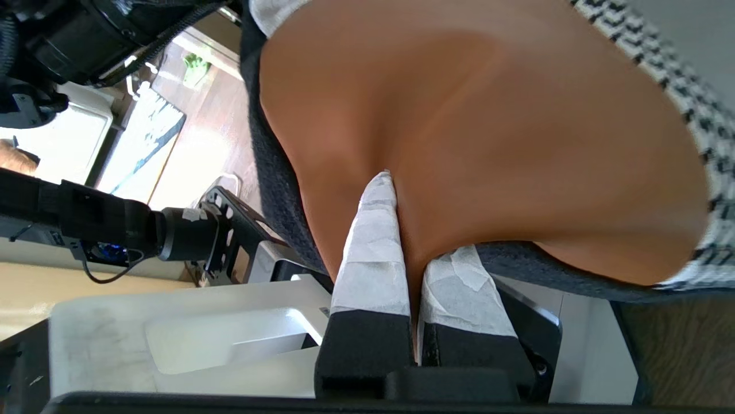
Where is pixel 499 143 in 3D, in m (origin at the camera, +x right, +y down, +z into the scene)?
(0.047, -0.024, 0.134)

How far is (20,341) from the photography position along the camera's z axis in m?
0.25

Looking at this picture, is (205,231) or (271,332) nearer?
(271,332)

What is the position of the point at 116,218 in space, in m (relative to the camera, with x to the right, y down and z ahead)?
(-0.371, 0.015, 0.542)

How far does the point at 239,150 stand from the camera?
1919 mm

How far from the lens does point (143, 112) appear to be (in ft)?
9.40

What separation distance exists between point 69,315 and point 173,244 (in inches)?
12.38

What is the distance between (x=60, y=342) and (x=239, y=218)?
0.35m

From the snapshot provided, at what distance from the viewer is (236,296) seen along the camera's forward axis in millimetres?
356

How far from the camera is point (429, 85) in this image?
5.95 inches

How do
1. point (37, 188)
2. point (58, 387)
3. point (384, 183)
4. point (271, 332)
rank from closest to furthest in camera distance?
point (384, 183), point (58, 387), point (271, 332), point (37, 188)

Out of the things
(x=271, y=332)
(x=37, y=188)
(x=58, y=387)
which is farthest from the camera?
(x=37, y=188)

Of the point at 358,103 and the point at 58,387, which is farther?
the point at 58,387

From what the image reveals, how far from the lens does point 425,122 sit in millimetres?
148

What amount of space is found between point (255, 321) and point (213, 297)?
45 millimetres

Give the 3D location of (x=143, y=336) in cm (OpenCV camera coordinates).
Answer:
(-16.7, 9.5, 27.3)

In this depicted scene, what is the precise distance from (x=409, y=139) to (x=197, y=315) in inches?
10.24

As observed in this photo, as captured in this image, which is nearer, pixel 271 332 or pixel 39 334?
pixel 39 334

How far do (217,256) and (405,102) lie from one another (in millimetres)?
536

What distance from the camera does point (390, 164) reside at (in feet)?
0.49

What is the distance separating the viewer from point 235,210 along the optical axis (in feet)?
1.96

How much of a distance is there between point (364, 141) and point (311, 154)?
0.03m

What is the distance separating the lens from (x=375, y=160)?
15.4 cm
